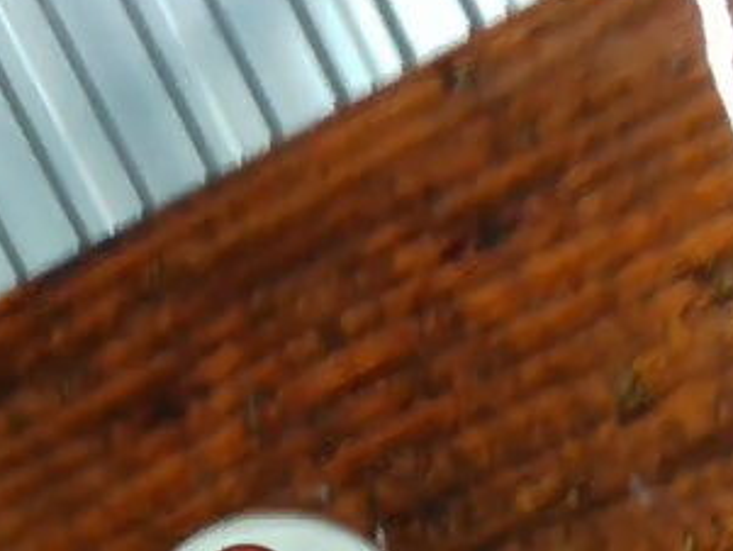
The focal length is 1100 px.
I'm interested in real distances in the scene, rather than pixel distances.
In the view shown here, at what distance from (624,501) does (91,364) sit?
302 mm

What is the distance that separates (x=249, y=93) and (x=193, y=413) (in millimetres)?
176

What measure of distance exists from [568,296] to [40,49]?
0.314 meters

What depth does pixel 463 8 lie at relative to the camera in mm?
603

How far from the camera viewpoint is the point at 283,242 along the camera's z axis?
23.49 inches

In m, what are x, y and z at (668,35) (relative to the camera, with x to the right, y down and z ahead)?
(0.157, -0.125, 0.608)

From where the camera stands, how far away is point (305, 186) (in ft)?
1.958

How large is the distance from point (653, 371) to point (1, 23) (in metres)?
0.399

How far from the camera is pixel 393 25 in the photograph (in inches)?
23.64

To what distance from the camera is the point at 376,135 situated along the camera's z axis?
1.964 feet

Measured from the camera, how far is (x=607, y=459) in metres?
0.612

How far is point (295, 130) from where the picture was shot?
597 mm

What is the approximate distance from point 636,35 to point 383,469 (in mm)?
266

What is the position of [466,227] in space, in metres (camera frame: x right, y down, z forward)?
(0.053, -0.025, 0.603)

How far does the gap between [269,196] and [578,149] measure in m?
0.166

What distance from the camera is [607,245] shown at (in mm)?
609

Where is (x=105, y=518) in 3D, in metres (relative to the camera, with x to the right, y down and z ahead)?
(-0.144, 0.134, 0.594)

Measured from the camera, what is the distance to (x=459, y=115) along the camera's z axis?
0.601 metres
